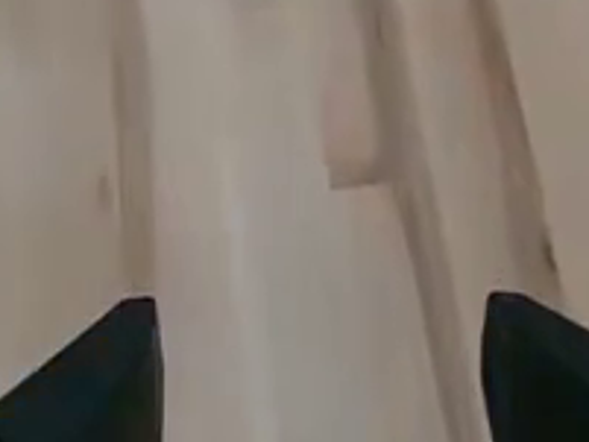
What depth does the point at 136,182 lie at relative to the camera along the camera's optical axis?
39.5 centimetres

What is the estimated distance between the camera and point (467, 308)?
389mm

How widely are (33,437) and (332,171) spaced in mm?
337

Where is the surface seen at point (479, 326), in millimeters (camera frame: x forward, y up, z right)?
(387, -42, 74)

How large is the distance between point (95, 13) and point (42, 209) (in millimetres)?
95

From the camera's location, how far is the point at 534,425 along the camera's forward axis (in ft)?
0.308

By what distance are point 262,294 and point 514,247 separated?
0.107 metres

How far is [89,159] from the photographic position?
0.396 m

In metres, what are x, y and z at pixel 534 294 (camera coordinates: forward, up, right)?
(0.393, -0.030, 0.097)

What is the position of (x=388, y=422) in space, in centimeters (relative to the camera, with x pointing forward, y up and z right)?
(37.2, -7.8, 3.6)

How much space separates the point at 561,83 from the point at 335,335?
0.504 ft

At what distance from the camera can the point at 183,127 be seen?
0.404 m

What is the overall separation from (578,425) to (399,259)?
1.015 ft

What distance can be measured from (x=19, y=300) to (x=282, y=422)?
0.378 feet

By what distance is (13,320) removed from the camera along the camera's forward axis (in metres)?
0.373

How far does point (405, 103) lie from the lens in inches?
16.40

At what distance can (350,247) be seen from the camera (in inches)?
15.50

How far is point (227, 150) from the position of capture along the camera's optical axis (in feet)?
1.321
